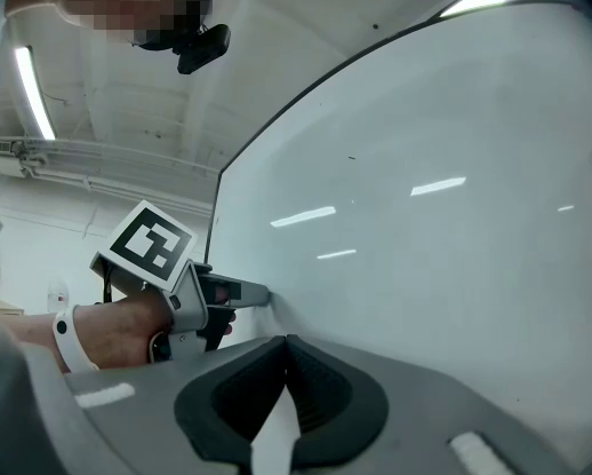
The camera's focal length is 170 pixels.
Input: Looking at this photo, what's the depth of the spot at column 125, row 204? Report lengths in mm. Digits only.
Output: 2096
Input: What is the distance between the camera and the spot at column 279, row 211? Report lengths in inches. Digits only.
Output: 10.6
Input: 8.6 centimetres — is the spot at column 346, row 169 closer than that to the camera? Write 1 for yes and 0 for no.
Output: 0
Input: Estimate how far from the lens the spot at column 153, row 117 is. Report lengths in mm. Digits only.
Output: 1889
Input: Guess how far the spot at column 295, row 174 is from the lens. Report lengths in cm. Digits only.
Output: 26.8
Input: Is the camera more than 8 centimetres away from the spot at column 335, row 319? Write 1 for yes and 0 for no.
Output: 1
